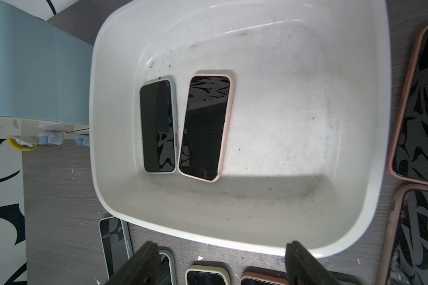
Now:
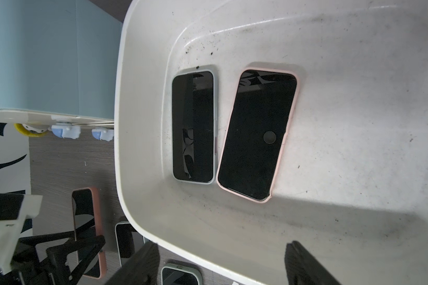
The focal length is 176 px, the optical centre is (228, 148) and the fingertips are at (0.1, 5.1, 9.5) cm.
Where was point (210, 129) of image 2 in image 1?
[171, 127]
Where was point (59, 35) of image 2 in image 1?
[42, 59]
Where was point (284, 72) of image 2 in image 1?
[221, 75]
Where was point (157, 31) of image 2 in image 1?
[123, 51]
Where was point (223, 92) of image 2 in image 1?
[179, 96]
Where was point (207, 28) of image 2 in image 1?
[164, 46]
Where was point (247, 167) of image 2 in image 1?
[200, 154]
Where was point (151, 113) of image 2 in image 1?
[123, 118]
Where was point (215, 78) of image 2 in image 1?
[172, 85]
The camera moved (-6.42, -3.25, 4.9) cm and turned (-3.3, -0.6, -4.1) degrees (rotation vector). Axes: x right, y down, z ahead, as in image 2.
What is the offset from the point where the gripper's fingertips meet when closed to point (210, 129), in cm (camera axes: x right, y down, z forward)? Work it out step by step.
Same point in image 1: (171, 127)
Lens distortion: small
Corrected for the turn = (171, 127) rotated by (3.3, 0.6, 4.1) degrees = (175, 113)
Shift in x = 175 - 210 = -35 px
Pixels from centre = 175 - 228 = -53 px
Depth = (focal length · move right - pixels from centre · move ahead) / shift = (176 · (-6.42) - (-53) · 4.9) / (-35) = (-1129.92 - (-259.7)) / (-35) = -870.22 / (-35) = 24.9 cm
Right of the camera ≈ -2.6 cm
Down from the camera ≈ -2.4 cm
From the fingertips = (right, down, depth) - fingertips = (-2.6, -2.4, 24.9) - (0.1, 5.1, 9.5) = (-2.7, -7.5, 15.4) cm
Between the fingers? no
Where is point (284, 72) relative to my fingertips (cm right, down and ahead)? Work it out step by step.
Same point in image 1: (221, 75)
Lens distortion: small
Corrected for the turn = (221, 75) rotated by (3.3, 0.6, 4.1) degrees = (228, 63)
Shift in x = 228 - 284 = -56 px
Pixels from centre = 228 - 228 = 0 px
Depth = (focal length · move right - pixels from centre · move ahead) / shift = (176 · (-6.42) - 0 · 4.9) / (-56) = (-1129.92 - 0) / (-56) = -1129.92 / (-56) = 20.2 cm
Right of the camera ≈ 6.4 cm
Down from the camera ≈ -8.2 cm
From the fingertips = (right, down, depth) - fingertips = (6.4, -8.2, 20.2) - (0.1, 5.1, 9.5) = (6.3, -13.3, 10.7) cm
Between the fingers? no
